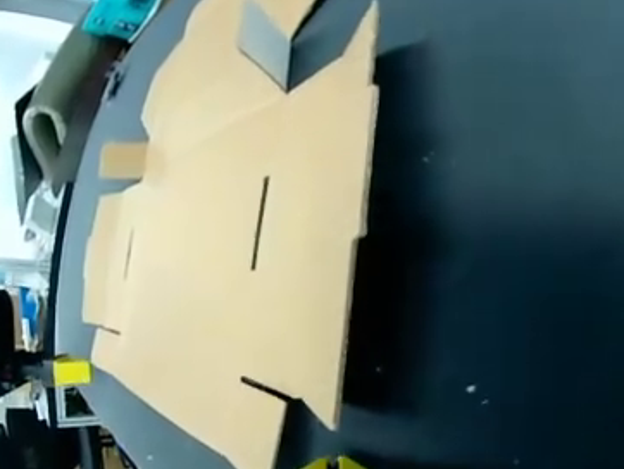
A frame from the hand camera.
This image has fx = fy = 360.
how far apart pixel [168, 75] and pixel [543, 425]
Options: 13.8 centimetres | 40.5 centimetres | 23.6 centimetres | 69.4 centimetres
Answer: 40.5 centimetres
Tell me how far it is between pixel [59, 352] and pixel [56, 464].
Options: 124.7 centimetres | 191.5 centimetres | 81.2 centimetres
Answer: 191.5 centimetres
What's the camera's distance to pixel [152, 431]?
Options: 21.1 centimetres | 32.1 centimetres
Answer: 21.1 centimetres
